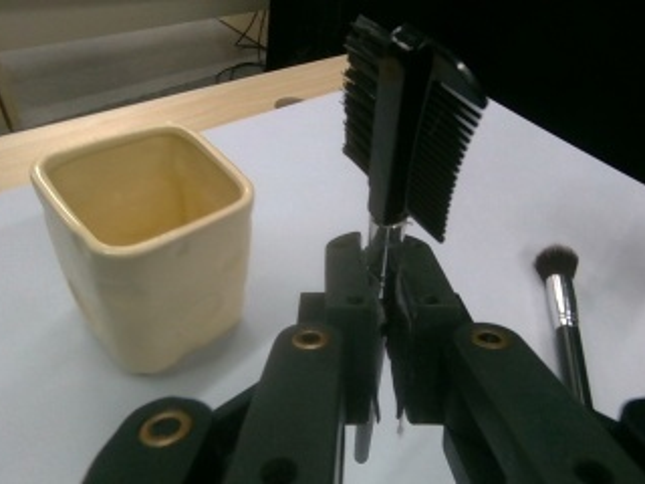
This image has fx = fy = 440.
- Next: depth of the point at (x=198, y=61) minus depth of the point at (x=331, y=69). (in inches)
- 45.4 inches
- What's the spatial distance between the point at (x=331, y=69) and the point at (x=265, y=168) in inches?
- 11.0 inches
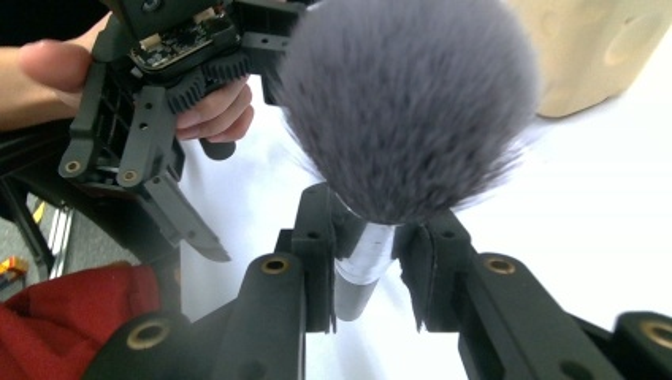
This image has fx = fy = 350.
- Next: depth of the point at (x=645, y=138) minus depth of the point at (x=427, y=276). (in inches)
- 6.4 inches
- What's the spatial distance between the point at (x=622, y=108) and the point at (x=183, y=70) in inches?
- 12.0 inches
